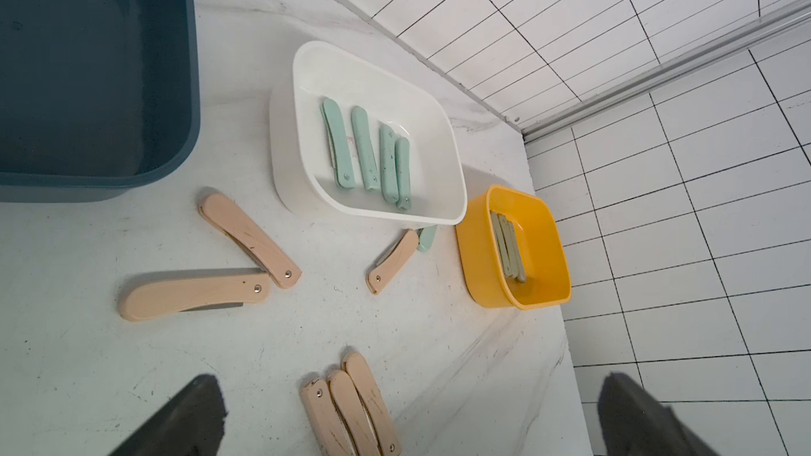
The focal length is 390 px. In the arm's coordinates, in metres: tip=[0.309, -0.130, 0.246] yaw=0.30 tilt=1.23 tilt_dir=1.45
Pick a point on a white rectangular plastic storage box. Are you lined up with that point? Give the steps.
White rectangular plastic storage box: at (326, 71)
Where the gripper would land, going straight down: (99, 418)
Error right in the image: about 0.088 m
Error up in the image: about 0.295 m
Image right, in the arm's axes = (cos(yaw), sin(yaw)) = (cos(0.30), sin(0.30)) = (0.955, 0.296)
Image up, in the arm's axes = (-sin(yaw), cos(yaw)) = (-0.296, 0.955)
Move = error right * image right + error up * image up = 0.088 * (0.955, 0.296) + 0.295 * (-0.296, 0.955) = (-0.003, 0.308) m
Target = tip + move = (0.309, -0.130) + (-0.003, 0.308) = (0.306, 0.178) m
Length of the move = sqrt((-0.003)^2 + 0.308^2) = 0.308 m
Lined up (within 0.02 m)? 0.308 >= 0.02, so no
